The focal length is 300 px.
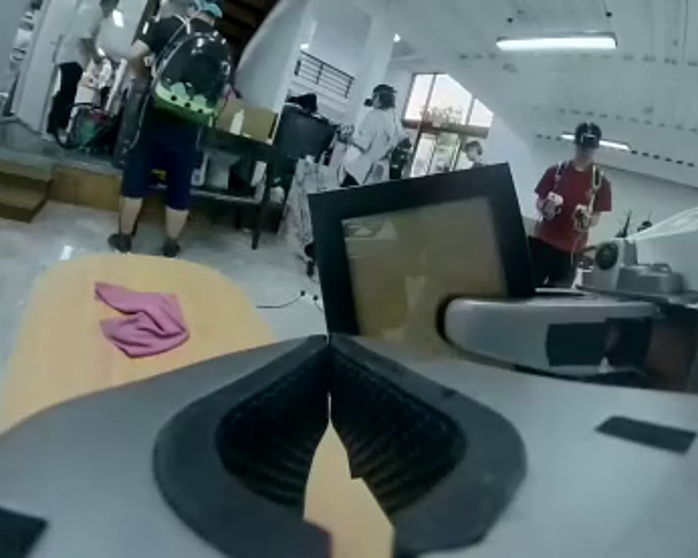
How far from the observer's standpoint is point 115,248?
5.026 ft

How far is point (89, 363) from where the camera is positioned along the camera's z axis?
39.5cm

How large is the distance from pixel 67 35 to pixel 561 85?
20.342ft

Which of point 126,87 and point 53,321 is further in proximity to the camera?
point 126,87

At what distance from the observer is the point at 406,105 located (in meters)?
4.989

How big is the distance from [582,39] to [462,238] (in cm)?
312.6

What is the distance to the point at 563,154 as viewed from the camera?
5120 mm

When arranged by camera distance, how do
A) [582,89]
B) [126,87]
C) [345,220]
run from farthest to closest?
[582,89]
[126,87]
[345,220]

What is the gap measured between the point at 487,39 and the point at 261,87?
2.721 metres

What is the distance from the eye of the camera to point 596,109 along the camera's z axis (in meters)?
3.450

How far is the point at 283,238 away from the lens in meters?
2.795

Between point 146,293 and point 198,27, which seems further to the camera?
point 198,27

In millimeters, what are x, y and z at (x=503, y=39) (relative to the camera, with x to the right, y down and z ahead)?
(1602, -2229, 2225)

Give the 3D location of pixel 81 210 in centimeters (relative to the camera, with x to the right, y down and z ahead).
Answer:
(-191.7, -37.7, 170.5)

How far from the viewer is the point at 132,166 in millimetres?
1329

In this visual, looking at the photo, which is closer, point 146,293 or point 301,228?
point 146,293

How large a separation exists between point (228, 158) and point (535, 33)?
3432mm

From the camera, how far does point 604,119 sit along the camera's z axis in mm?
3644

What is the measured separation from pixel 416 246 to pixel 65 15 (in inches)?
175.22

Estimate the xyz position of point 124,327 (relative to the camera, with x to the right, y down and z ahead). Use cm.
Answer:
(-39.2, 10.7, 47.8)

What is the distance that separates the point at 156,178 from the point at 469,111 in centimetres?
490.3

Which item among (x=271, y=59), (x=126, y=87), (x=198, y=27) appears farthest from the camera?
(x=271, y=59)

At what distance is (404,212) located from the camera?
14.7 centimetres
